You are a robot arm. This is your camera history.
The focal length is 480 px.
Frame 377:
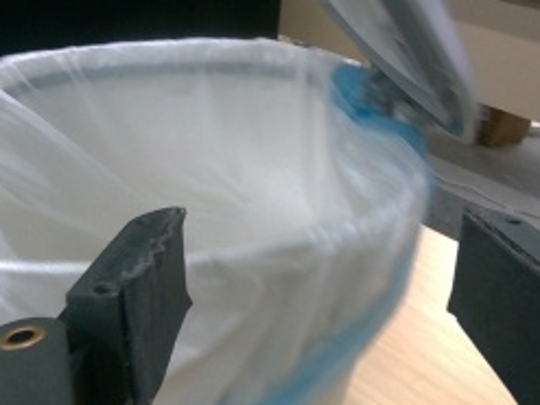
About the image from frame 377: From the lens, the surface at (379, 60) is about 22.2 cm away.
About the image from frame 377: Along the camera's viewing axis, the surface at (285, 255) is 14.6 cm out.
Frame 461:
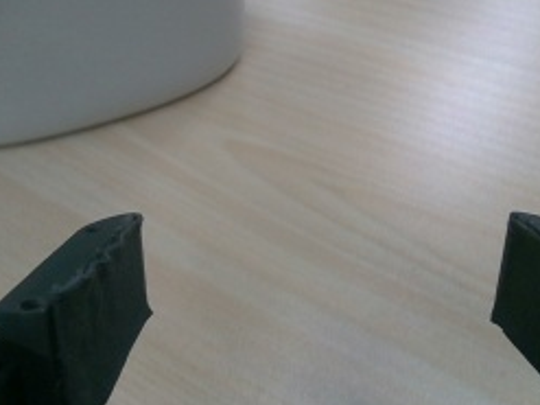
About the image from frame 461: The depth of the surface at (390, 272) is 16.8 cm.
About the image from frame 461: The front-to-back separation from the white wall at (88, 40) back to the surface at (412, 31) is 7.9 cm.
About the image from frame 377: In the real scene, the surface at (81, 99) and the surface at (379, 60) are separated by 16.4 cm, point to point.
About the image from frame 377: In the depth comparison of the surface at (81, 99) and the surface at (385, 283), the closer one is the surface at (385, 283).
